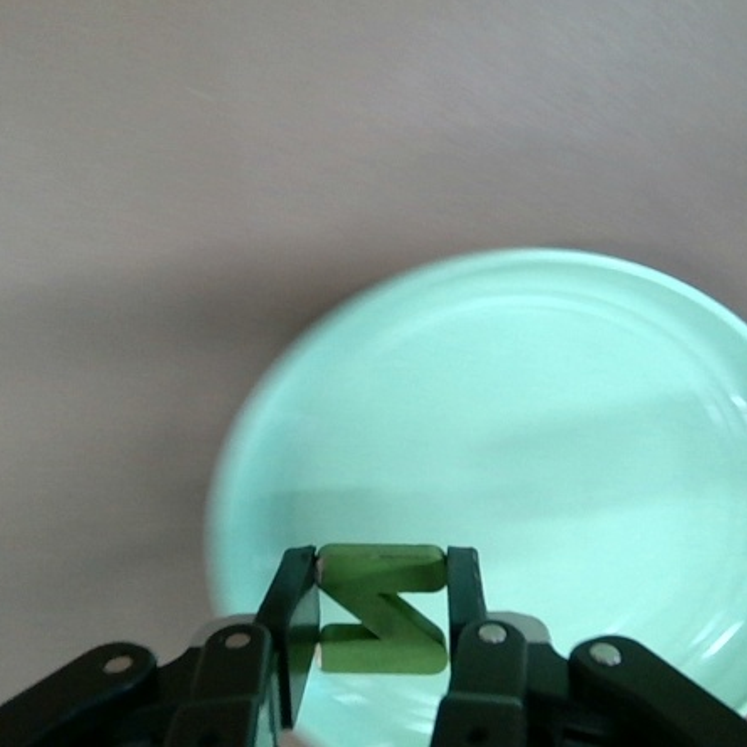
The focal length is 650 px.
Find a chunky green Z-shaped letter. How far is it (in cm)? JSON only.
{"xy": [391, 641], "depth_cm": 14.6}
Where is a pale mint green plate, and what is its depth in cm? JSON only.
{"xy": [559, 411], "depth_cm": 21.8}
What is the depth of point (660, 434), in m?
0.22
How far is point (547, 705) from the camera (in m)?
0.10
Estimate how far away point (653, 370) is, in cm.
21.4
